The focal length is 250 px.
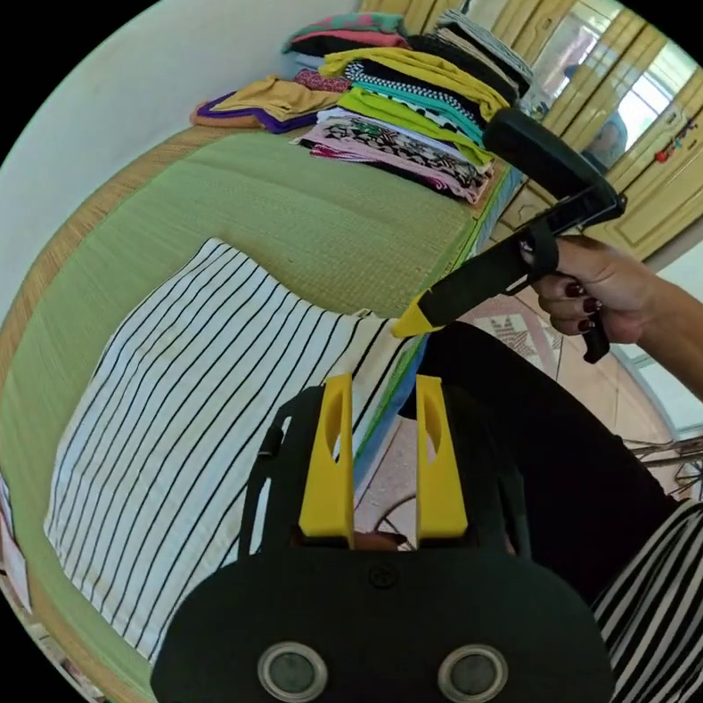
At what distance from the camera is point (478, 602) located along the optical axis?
0.101ft

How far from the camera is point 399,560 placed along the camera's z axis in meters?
0.04

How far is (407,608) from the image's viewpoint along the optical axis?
3.3cm

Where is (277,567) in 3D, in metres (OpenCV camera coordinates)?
(-0.019, 0.049, 0.044)

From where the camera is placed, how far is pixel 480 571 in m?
0.04

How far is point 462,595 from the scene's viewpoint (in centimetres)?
3.3

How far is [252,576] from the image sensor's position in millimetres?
42

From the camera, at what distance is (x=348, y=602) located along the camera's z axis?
1.40 inches

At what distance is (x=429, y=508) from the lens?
59mm

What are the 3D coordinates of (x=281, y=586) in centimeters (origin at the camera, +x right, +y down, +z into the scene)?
(-1.8, 5.1, 4.0)

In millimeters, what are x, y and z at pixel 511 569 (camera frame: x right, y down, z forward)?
(35, 49, 35)

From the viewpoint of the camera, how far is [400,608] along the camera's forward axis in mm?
33
